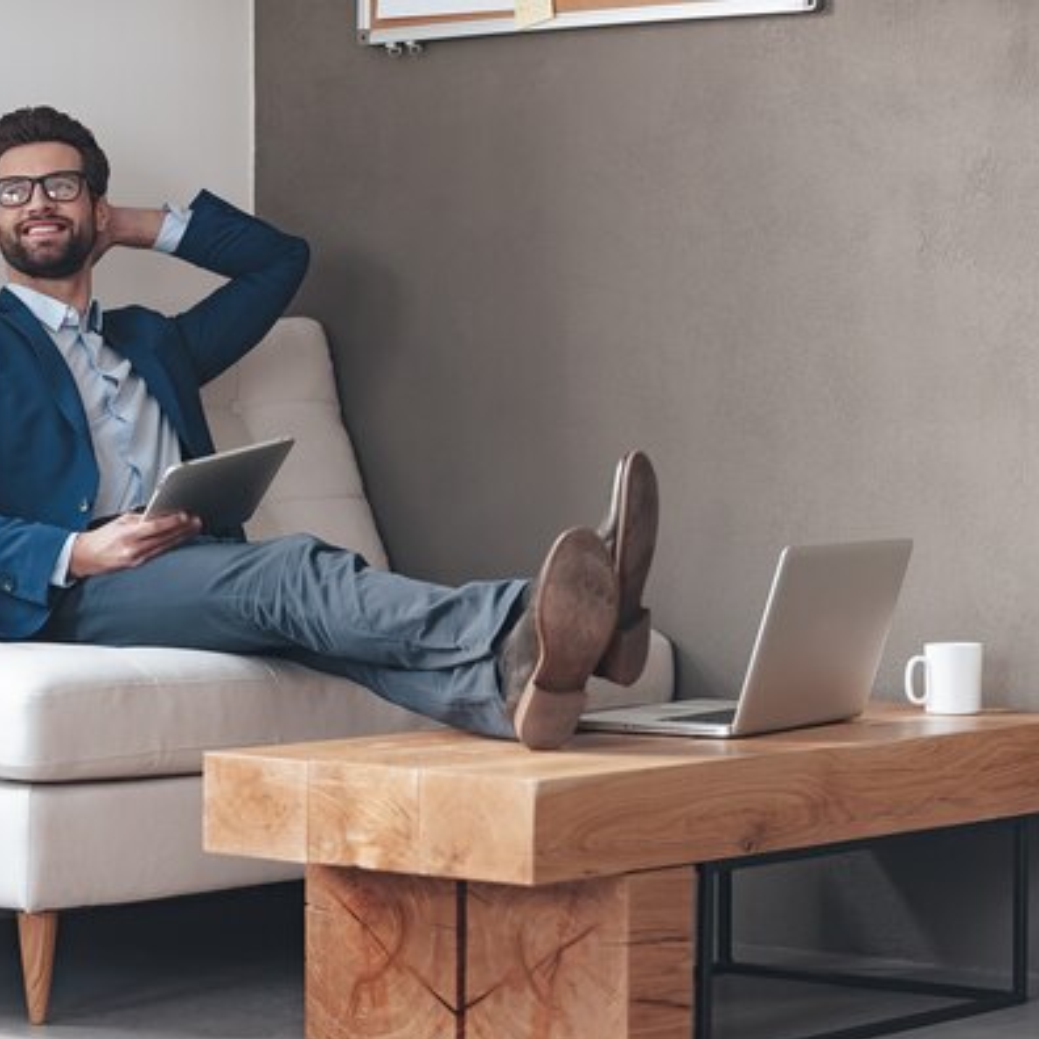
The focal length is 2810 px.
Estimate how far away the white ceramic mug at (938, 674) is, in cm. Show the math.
Endpoints: (903, 678), (983, 678)
Physical size ≈ 11.3 cm
Apparent size = 983 − 903 = 80 px
Distance from the camera = focal length × physical size / apparent size = 2810 × 11.3 / 80 = 396.9 cm
